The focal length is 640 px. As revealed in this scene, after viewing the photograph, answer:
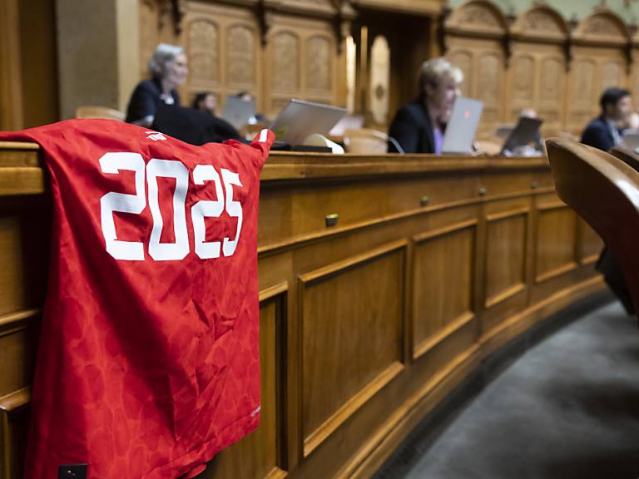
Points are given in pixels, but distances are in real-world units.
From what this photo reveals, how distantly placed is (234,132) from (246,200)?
0.37 meters

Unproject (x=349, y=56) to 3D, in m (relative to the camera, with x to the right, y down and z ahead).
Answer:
(0.42, -2.51, 8.84)

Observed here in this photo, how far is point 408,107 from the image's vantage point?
10.6 ft

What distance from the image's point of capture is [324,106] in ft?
5.97

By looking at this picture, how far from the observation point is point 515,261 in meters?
3.18

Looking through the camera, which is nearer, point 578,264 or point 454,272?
point 454,272

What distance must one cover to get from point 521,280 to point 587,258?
42.5 inches

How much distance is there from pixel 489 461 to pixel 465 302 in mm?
730

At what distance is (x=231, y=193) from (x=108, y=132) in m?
0.25

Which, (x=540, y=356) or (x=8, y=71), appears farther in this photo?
(x=8, y=71)

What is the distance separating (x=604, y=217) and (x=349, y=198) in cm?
91

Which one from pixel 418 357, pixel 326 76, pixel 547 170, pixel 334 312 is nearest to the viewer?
pixel 334 312

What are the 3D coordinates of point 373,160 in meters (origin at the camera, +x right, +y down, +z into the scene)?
(0.14, -0.21, 1.72)

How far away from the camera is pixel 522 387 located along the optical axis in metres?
2.71

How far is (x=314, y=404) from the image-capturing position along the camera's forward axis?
4.90ft

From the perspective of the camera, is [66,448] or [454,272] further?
[454,272]

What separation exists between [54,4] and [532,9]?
7095mm

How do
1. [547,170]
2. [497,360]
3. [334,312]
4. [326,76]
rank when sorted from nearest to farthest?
[334,312] → [497,360] → [547,170] → [326,76]

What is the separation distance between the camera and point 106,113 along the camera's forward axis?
3660 millimetres

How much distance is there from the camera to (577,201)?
0.81 meters

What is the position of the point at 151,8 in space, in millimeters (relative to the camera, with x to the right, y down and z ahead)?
(-1649, -2260, 6299)

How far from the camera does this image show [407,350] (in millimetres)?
2030

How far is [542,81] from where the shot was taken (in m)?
9.86
